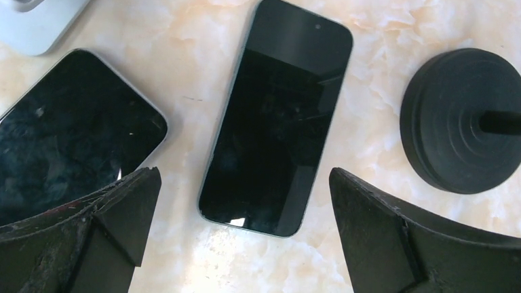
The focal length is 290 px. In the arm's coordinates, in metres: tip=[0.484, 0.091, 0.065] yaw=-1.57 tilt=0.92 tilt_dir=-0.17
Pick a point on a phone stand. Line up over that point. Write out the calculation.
Phone stand: pixel (467, 114)
Going straight down, the gripper lands at: (229, 166)
Error right in the image ≈ 0.173 m
Error up in the image ≈ 0.037 m
Image right, in the arm's axes = (cos(yaw), sin(yaw)) = (cos(-1.57), sin(-1.57)) = (0.001, -1.000)
Image up, in the arm's axes = (-sin(yaw), cos(yaw)) = (1.000, 0.001)
Move = error right * image right + error up * image up = 0.173 * (0.001, -1.000) + 0.037 * (1.000, 0.001) = (0.037, -0.173) m
Target = tip + move = (0.484, 0.091) + (0.037, -0.173) = (0.521, -0.082) m
Distance to move = sqrt(0.037^2 + (-0.173)^2) = 0.177 m
Lined up before the move (within 0.02 m)? 0.177 >= 0.02, so no
